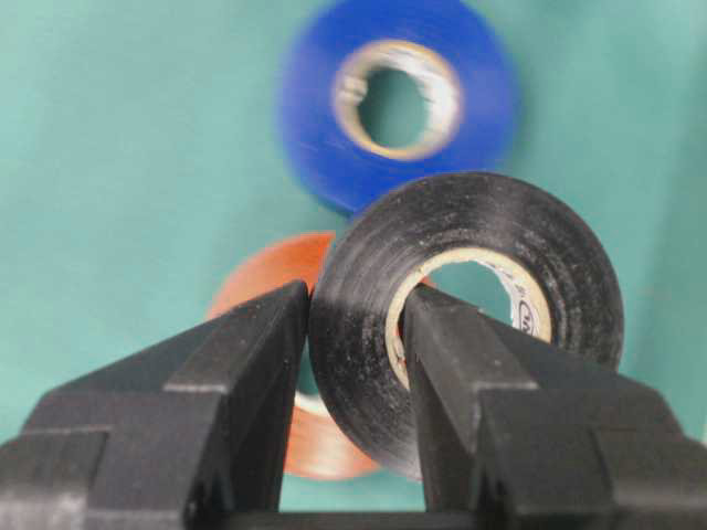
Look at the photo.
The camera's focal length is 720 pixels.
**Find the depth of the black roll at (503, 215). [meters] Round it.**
0.14 metres

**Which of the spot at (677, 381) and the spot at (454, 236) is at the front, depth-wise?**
the spot at (454, 236)

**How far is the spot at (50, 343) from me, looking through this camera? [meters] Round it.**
0.22 metres

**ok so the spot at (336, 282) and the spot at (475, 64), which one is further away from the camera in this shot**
the spot at (475, 64)

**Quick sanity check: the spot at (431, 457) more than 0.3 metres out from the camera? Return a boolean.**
false

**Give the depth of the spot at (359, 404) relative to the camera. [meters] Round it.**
0.14 metres

